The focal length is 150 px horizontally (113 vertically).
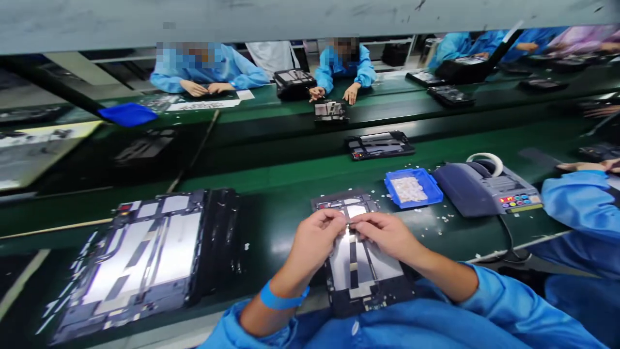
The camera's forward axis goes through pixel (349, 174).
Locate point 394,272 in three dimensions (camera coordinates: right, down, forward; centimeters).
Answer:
(8.6, 25.1, 29.7)

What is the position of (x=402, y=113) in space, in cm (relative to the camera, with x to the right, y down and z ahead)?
(25.6, -39.4, 75.9)

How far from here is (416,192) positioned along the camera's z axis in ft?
1.560

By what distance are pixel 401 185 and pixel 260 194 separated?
44.2 cm

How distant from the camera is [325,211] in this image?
0.274 m

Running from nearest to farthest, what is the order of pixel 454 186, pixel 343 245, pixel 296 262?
pixel 296 262
pixel 343 245
pixel 454 186

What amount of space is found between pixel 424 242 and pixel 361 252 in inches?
7.24

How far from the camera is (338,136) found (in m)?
0.799

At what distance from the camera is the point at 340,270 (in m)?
0.299

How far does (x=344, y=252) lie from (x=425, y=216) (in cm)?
26.2

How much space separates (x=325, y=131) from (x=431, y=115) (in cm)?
52.3

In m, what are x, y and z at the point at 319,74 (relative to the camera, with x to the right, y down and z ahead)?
(-0.170, -0.727, 0.847)

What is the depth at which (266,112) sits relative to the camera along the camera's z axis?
81.7 cm

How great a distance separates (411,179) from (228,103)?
1065mm

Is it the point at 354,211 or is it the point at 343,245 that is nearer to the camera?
the point at 343,245

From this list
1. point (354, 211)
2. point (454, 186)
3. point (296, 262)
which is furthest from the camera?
point (454, 186)

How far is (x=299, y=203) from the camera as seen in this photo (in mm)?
457

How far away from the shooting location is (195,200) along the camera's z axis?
0.311m

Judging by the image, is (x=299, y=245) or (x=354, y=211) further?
(x=354, y=211)

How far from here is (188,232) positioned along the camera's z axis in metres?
0.277

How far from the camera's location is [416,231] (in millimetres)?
411

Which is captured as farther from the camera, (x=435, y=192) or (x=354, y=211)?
(x=435, y=192)

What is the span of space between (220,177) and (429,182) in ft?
2.254
